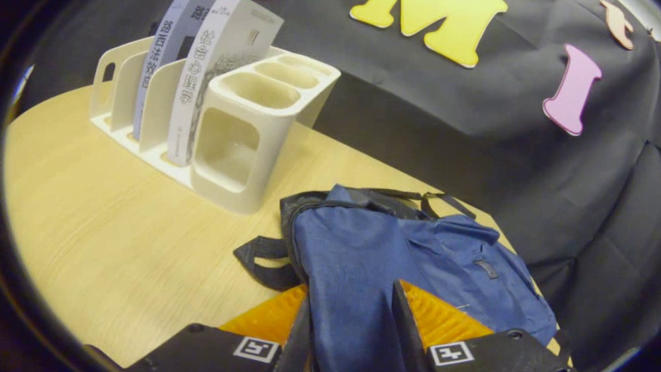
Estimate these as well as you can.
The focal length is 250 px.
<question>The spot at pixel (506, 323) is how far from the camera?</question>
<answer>approx. 17.9 centimeters</answer>
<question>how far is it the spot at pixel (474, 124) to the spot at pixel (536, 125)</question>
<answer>approx. 18.0 centimeters</answer>
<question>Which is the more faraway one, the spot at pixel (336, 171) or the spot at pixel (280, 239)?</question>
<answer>the spot at pixel (336, 171)</answer>
